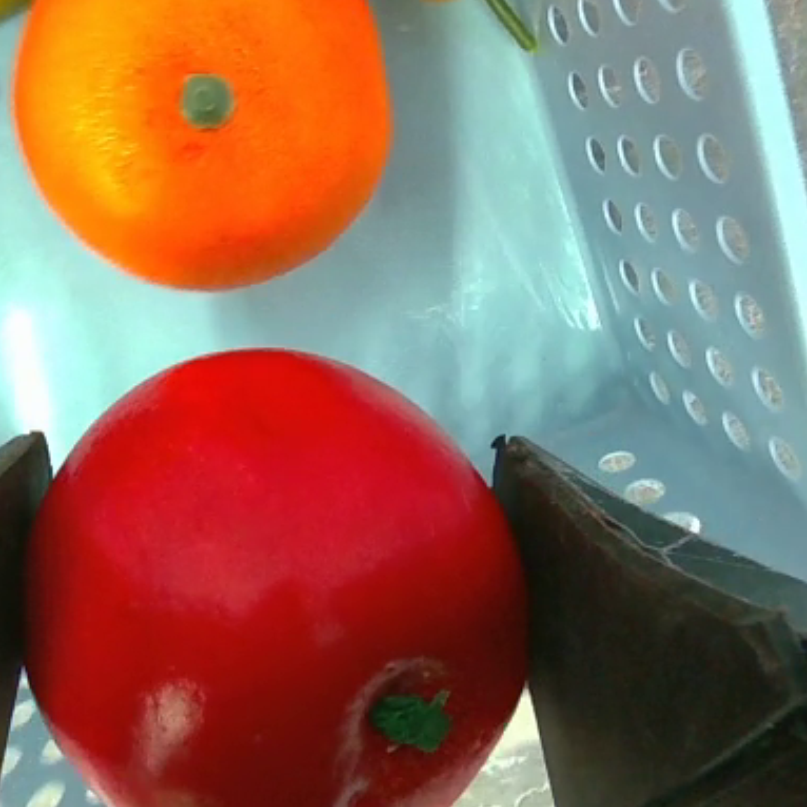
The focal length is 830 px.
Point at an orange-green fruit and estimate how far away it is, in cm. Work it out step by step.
Location: (203, 110)
Endpoints: (15, 91), (386, 91)
Apparent span = 386 − 15 = 371 px
Actual span ≈ 7.0 cm
Distance = focal length × actual span ÷ apparent span = 830 × 7.0 ÷ 371 = 15.7 cm
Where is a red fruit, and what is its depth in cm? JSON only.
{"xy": [272, 563], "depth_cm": 9.7}
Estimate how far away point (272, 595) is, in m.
0.095
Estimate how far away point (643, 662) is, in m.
0.088
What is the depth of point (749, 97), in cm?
12.6
